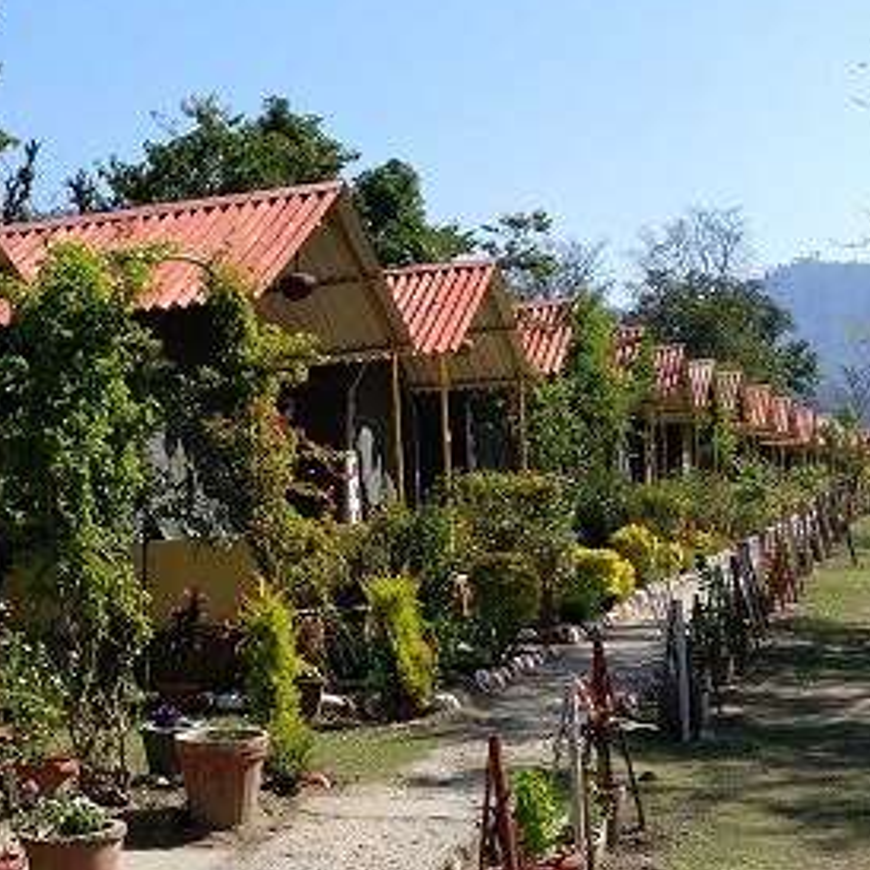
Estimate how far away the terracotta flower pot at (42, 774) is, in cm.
962.5
